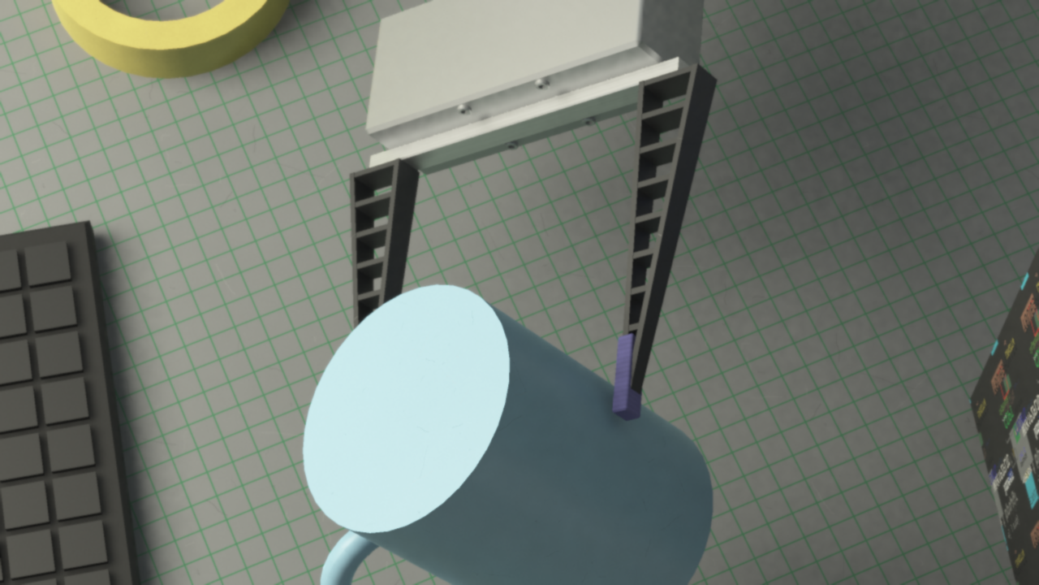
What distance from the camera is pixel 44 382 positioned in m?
0.949

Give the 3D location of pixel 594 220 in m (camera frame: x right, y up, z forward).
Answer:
(0.029, 0.028, 0.992)

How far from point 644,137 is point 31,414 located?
265 millimetres

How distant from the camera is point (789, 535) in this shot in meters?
0.940

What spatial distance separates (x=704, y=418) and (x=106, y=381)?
0.739 ft

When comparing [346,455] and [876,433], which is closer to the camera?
[346,455]

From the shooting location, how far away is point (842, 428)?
0.957 meters

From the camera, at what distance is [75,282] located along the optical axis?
0.966 m

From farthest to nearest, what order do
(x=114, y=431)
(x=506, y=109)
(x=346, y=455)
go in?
(x=114, y=431), (x=506, y=109), (x=346, y=455)

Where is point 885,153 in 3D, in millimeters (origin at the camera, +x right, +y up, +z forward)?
(145, 55, 1004)

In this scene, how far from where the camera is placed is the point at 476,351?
76.5 cm

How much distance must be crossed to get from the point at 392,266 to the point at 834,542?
19.8 centimetres

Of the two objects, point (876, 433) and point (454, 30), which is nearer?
point (454, 30)

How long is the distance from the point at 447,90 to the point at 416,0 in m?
0.157

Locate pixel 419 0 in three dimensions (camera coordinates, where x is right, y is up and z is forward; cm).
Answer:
(-4.1, 11.9, 103.1)

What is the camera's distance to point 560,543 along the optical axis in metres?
0.779

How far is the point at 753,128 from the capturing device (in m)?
1.008

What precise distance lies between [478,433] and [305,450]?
0.071 m

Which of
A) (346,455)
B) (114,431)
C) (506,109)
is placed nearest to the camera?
(346,455)

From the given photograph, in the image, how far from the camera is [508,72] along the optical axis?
867 mm

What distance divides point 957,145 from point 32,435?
1.237 ft

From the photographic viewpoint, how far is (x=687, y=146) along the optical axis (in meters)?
0.822
